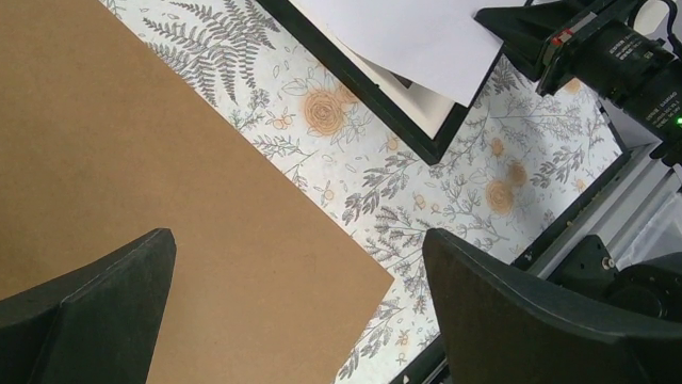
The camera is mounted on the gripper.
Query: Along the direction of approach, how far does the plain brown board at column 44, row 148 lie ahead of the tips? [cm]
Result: roughly 14.2 cm
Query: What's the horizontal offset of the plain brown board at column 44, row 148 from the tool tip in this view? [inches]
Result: left: 7.3 in
